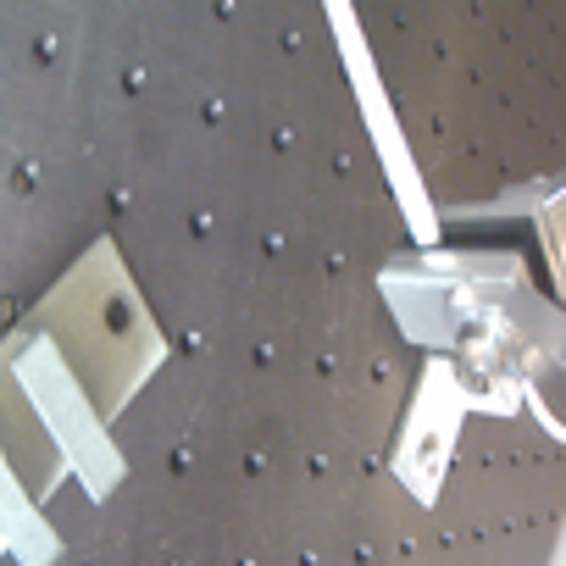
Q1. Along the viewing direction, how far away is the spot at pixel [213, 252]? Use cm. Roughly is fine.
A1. 16

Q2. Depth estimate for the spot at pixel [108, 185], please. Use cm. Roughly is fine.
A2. 14

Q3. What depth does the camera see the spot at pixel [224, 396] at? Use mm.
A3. 163

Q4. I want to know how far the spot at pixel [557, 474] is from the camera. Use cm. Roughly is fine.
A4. 28

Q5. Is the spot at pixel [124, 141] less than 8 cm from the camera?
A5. Nope

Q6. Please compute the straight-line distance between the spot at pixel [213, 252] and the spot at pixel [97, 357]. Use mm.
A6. 40

